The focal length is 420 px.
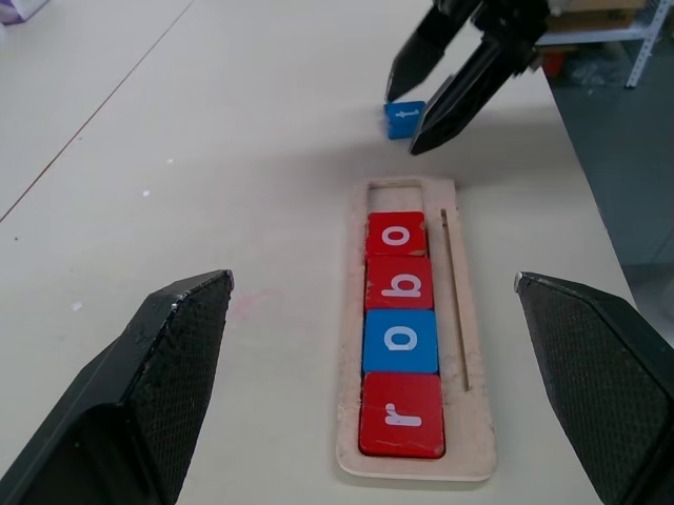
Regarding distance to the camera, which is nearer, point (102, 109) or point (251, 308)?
point (251, 308)

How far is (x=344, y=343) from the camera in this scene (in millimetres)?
178

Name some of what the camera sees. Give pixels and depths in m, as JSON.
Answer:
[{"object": "tray", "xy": [475, 350], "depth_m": 0.170}]

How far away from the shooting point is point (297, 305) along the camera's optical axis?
195mm

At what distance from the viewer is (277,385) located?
0.555 feet

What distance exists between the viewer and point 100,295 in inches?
8.26

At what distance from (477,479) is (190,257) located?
0.553 ft

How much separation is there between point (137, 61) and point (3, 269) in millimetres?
258

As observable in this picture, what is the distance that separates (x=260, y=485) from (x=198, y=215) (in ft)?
0.51

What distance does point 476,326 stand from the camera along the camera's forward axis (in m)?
0.18

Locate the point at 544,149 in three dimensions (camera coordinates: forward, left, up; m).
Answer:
(0.256, -0.129, 0.067)

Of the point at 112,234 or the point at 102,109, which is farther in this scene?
the point at 102,109

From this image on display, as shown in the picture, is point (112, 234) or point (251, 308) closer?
point (251, 308)

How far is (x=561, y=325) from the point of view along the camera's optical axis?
0.273 feet

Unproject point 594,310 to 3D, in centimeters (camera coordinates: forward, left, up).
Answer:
(7.3, -4.6, -1.0)

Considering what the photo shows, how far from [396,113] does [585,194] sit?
0.13m

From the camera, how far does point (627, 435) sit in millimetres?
65

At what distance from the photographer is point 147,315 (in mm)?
71
